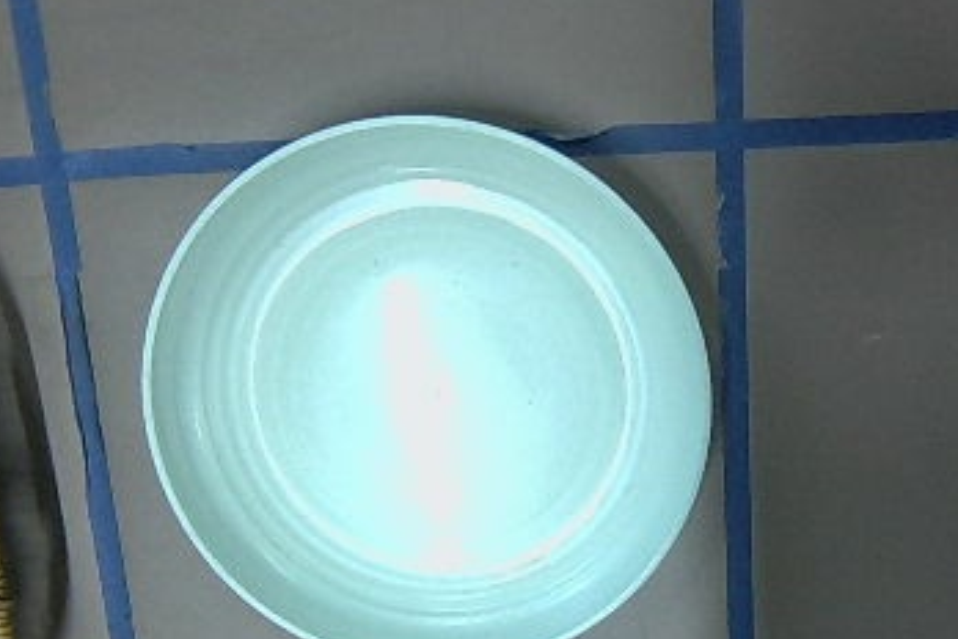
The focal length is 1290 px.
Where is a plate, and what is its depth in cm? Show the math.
Pixel: (430, 389)
Opposite edges: (141, 393), (711, 393)
Span in the image = 711 - 141 = 570 px
Real span ≈ 19.8 cm
Depth = focal length * real span / span in the image = 1290 * 19.8 / 570 = 44.8 cm
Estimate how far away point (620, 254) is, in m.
0.442
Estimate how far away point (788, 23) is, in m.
0.436
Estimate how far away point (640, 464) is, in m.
0.466
